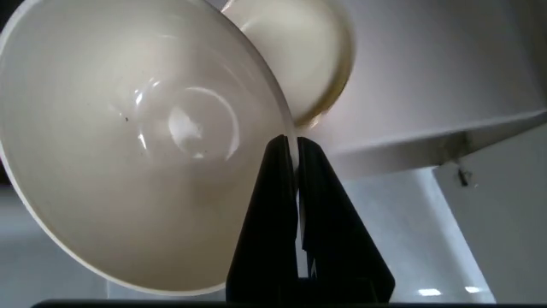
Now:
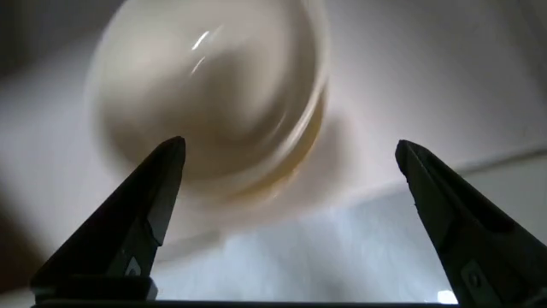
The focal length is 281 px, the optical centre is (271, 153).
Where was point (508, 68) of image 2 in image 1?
[504, 49]
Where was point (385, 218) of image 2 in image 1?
[382, 202]
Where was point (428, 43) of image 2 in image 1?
[441, 23]
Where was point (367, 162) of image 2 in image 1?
[377, 116]
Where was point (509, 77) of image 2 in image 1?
[504, 56]
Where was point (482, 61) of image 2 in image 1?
[484, 41]
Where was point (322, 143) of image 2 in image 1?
[341, 98]
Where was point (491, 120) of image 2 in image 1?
[484, 89]
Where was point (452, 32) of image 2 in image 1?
[462, 16]
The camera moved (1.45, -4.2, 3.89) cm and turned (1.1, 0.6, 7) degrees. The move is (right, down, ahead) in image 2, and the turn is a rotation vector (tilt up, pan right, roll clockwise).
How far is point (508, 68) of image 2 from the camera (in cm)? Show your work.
Match in image 1: (504, 49)
Lens distortion: small
Corrected for the turn = (504, 49) rotated by (-1.1, -0.6, -7) degrees = (484, 29)
Shift in y = 29 − 68 = -39 px
Pixels from centre = 29 − 153 = -124 px
Depth = (focal length × move down − pixels from centre × move ahead) / shift = (281 × (-4.2) − (-124) × 3.89) / (-39) = (-1180.2 − (-482.36)) / (-39) = -697.84 / (-39) = 17.9 cm
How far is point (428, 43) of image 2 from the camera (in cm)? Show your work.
Match in image 1: (441, 23)
Lens distortion: small
Corrected for the turn = (441, 23) rotated by (-1.1, -0.6, -7) degrees = (419, 11)
Shift in y = 11 − 43 = -32 px
Pixels from centre = 11 − 153 = -142 px
Depth = (focal length × move down − pixels from centre × move ahead) / shift = (281 × (-4.2) − (-142) × 3.89) / (-32) = (-1180.2 − (-552.38)) / (-32) = -627.82 / (-32) = 19.6 cm
